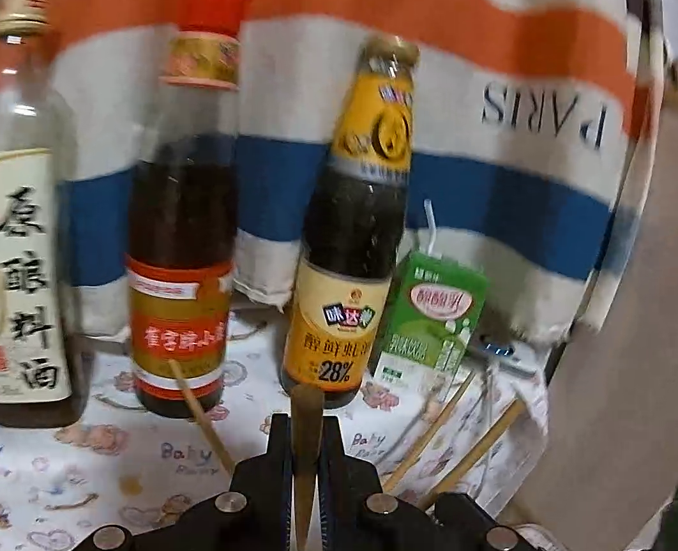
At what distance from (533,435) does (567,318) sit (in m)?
0.197

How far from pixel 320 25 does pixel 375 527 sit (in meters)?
0.228

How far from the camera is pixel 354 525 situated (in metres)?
0.070

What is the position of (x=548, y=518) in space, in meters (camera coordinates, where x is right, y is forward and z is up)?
(0.261, 0.353, -0.276)

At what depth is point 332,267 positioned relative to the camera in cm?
22.7

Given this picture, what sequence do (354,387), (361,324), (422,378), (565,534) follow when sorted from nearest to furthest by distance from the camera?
(361,324)
(354,387)
(422,378)
(565,534)

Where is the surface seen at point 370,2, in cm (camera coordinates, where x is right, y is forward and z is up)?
(2.3, 19.3, 16.4)

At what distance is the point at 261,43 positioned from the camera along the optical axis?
8.00 inches

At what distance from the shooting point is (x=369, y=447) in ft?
0.879

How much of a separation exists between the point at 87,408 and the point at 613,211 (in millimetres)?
464

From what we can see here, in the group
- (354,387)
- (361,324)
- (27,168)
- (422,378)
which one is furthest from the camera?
(422,378)

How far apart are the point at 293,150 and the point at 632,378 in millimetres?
366

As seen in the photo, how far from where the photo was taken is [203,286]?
194 mm

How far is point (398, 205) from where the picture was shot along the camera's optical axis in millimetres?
225

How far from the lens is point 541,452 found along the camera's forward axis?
0.371 metres

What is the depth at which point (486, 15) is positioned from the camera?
0.796 feet

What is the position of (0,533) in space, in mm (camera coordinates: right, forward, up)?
(-218, 139, -161)

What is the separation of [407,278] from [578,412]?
260 millimetres

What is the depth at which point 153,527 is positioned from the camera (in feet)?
0.660

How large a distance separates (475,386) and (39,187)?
0.354 meters

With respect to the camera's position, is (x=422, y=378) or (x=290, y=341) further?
(x=422, y=378)

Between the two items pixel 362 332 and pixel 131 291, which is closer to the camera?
pixel 131 291

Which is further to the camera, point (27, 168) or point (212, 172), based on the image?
point (212, 172)
